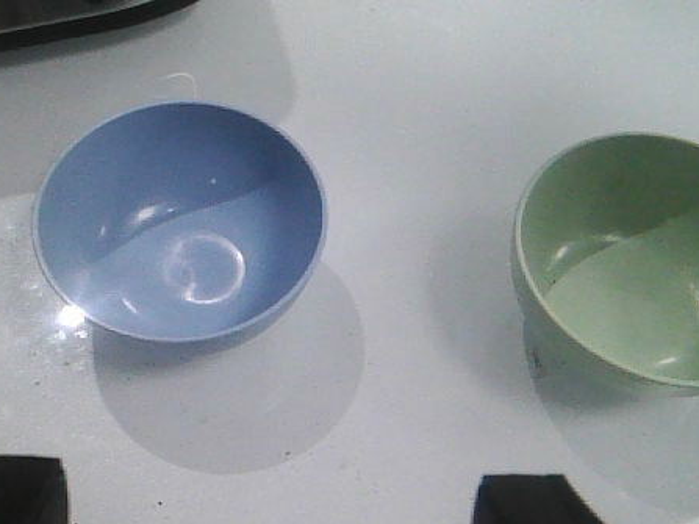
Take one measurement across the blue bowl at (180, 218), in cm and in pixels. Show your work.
Physical span ≈ 13.3 cm
Edges: (35, 222), (324, 222)
Apparent span = 324 - 35 = 289 px
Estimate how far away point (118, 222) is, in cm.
40.2
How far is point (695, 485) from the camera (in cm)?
35.8
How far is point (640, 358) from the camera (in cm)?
38.1
